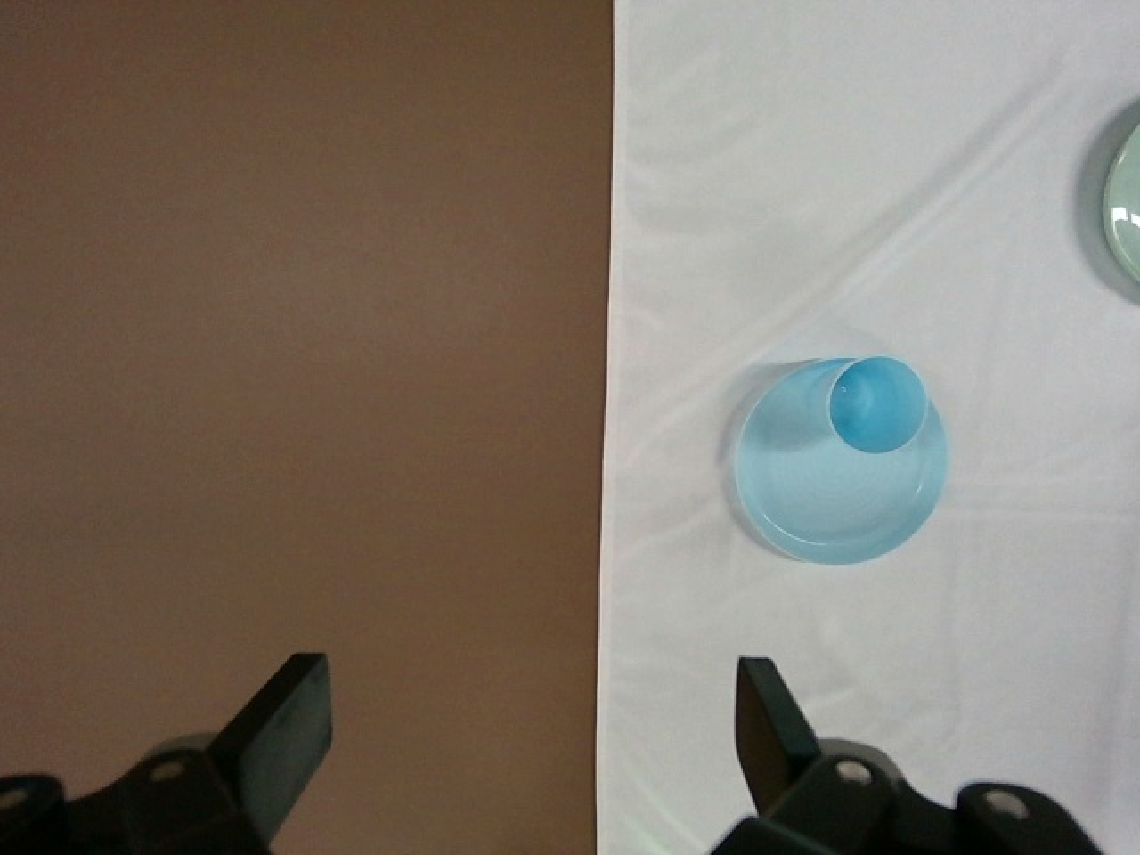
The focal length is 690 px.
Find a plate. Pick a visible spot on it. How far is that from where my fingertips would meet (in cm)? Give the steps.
Where the fingertips would meet: at (532, 696), depth: about 16.4 cm
Plate: at (829, 503), depth: about 61.6 cm
Ahead = object depth - fingertip depth = 61.6 - 16.4 = 45.2 cm
Right of the fingertips: about 23.7 cm
Down from the fingertips: about -0.1 cm
Straight-line distance = sqrt(ahead^2 + right^2 + down^2) = sqrt(45.2^2 + 23.7^2 + (-0.1)^2) = 51.0 cm
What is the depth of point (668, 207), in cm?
58.9
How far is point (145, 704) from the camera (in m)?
0.670
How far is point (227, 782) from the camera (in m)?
0.111
